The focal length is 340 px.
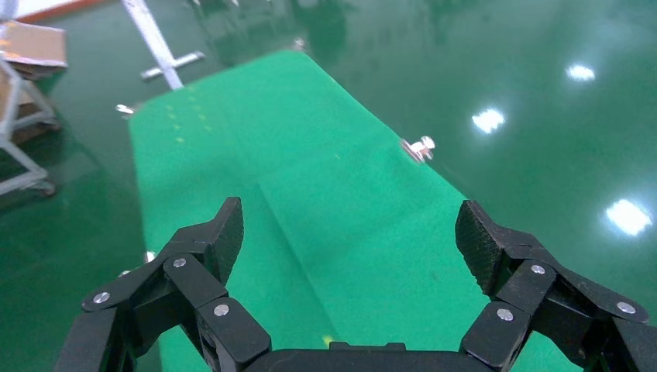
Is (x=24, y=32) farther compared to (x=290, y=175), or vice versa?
(x=24, y=32)

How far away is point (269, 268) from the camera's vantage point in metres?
0.615

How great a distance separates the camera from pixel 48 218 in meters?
1.749

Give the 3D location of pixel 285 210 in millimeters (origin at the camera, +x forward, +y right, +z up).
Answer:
(696, -93, -42)

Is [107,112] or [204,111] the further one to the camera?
[107,112]

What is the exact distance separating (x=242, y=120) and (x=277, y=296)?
53.2 centimetres

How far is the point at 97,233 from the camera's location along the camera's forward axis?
1621mm

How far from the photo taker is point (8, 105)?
1.710 m

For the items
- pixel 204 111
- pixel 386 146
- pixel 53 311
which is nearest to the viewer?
pixel 386 146

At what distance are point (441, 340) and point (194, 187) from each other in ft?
2.014

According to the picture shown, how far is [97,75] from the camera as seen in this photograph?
273.7 centimetres

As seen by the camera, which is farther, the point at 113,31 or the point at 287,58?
the point at 113,31

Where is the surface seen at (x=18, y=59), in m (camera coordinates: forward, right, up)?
(2.739, -2.552, 1.066)

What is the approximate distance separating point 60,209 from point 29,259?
291mm

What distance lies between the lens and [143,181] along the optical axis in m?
0.849

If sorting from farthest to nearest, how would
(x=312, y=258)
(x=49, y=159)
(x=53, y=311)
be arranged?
(x=49, y=159) > (x=53, y=311) > (x=312, y=258)

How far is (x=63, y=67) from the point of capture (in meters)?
2.978

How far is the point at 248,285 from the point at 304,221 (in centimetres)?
15.9

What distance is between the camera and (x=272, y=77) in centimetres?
102.9

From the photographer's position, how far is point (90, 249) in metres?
1.563

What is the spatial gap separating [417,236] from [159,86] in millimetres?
2448

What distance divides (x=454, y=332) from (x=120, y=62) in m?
3.306

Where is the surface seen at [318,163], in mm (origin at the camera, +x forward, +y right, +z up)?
(762, -29, 58)
